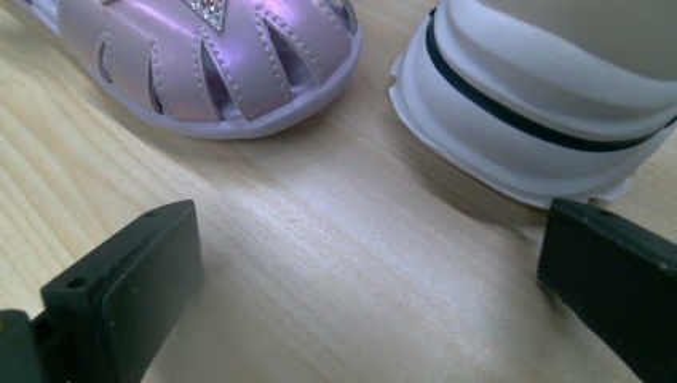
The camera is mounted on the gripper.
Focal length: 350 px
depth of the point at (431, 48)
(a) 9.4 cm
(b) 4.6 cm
(a) 9.4 cm
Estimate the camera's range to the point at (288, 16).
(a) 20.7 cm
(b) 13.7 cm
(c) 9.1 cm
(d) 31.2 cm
(c) 9.1 cm
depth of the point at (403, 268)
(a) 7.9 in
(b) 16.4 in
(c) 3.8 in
(c) 3.8 in
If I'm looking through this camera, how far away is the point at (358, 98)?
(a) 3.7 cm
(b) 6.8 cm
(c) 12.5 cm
(c) 12.5 cm
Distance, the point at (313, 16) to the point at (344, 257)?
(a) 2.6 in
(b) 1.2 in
(a) 2.6 in
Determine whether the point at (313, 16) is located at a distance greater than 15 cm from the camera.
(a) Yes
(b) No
(b) No
